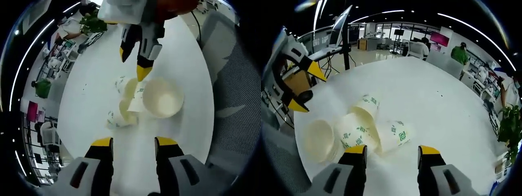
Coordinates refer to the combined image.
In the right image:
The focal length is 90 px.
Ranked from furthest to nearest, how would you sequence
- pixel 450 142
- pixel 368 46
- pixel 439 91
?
pixel 368 46 > pixel 439 91 > pixel 450 142

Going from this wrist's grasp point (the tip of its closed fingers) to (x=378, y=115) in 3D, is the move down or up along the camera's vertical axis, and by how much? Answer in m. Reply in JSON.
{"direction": "up", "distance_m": 0.022}

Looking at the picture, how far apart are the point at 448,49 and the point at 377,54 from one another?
346.9 cm

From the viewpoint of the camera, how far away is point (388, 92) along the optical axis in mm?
336

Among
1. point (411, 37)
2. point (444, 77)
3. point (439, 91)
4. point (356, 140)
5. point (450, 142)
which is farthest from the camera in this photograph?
point (411, 37)

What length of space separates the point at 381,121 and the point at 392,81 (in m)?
0.233

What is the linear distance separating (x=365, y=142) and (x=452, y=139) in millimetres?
269

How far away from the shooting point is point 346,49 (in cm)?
40.8

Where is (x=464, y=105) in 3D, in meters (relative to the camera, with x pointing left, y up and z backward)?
(-0.431, -0.010, -0.372)

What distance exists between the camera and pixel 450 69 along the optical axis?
0.730 meters

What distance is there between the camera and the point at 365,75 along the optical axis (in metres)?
0.418

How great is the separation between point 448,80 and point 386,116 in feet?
2.054

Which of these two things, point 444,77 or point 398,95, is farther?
point 444,77

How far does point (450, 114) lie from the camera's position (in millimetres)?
303

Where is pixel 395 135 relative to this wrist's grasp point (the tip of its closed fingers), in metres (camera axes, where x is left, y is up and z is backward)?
(0.004, -0.002, -0.021)

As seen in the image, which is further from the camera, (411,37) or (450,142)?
(411,37)

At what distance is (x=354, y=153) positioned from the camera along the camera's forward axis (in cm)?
7.7

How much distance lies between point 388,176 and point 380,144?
0.285 feet

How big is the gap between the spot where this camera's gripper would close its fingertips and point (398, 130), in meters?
0.031

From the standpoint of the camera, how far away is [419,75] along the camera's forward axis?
51.0 centimetres

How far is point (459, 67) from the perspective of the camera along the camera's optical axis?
2.164 ft

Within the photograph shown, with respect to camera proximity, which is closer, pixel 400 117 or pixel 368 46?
pixel 400 117

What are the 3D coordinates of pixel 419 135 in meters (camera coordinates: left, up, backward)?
(-0.078, -0.087, -0.223)

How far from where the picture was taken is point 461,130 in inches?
9.65

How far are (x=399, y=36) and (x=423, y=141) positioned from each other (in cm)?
517.9

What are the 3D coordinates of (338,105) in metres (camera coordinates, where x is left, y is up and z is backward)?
(0.185, -0.003, -0.253)

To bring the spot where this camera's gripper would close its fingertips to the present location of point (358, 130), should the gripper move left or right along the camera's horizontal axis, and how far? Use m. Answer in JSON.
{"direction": "left", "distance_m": 0.073}
